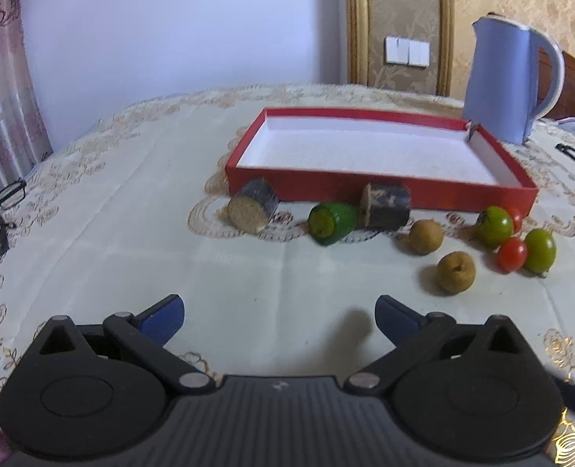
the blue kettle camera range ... 33 centimetres.
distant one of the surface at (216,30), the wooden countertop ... Can't see any wooden countertop.
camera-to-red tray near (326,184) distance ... 24 centimetres.
